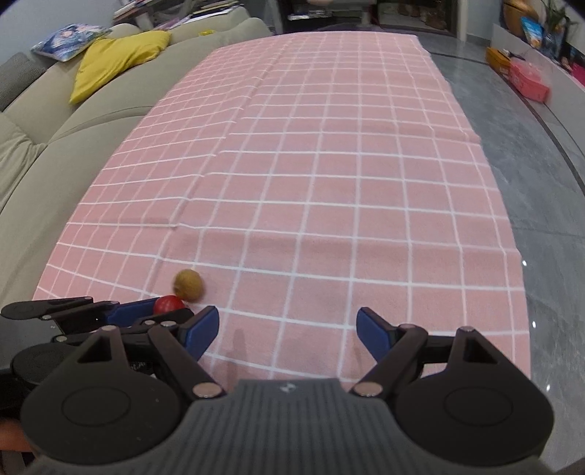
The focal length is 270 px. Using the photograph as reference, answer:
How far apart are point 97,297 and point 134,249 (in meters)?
0.072

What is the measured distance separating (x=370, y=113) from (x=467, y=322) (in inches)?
11.25

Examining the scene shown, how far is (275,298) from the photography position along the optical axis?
0.697 ft

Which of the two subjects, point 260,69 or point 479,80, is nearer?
point 260,69

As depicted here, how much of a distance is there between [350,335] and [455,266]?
0.344 feet

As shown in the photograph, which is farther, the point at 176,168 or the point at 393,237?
the point at 176,168

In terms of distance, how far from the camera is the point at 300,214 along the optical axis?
0.253 metres

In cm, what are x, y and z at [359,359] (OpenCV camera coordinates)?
(5.0, 7.9, 17.6)

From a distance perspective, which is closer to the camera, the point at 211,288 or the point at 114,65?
the point at 211,288

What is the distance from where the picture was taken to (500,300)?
17.1 cm

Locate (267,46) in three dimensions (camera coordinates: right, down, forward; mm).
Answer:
(-55, -535, 589)

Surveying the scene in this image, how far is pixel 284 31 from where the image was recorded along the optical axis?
1860mm

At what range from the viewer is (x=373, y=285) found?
0.203m

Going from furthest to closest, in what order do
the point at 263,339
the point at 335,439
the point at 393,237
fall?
the point at 393,237, the point at 263,339, the point at 335,439

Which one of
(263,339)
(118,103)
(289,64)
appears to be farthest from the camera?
(118,103)

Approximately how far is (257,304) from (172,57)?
3.179 feet

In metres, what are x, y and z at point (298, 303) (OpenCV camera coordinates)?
(0.008, 0.043, 0.208)

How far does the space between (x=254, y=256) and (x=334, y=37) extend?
0.666 metres

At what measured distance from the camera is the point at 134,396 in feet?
0.163

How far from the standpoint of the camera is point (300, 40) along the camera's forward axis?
57.5 centimetres

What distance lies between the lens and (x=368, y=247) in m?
0.222

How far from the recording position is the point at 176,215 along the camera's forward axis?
11.13 inches

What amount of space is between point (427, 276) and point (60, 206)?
0.587 m
